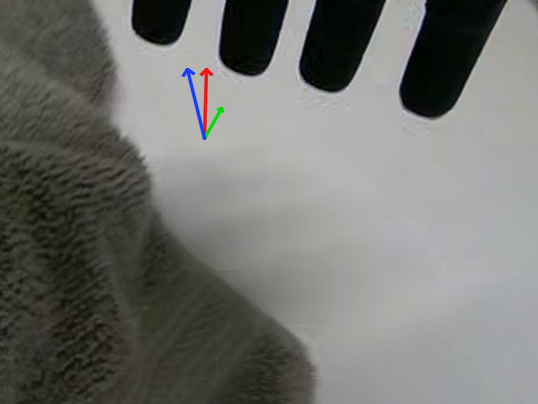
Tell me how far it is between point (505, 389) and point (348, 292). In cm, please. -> 8.5 centimeters
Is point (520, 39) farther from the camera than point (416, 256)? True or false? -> true
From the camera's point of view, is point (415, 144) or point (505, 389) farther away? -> point (415, 144)
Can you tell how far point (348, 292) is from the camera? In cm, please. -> 28.6 centimeters
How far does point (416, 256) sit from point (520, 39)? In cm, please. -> 30.1 centimeters
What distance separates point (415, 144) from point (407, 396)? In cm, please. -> 15.3 centimeters
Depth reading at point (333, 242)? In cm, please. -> 29.8 centimeters
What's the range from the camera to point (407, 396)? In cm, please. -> 27.3 centimeters
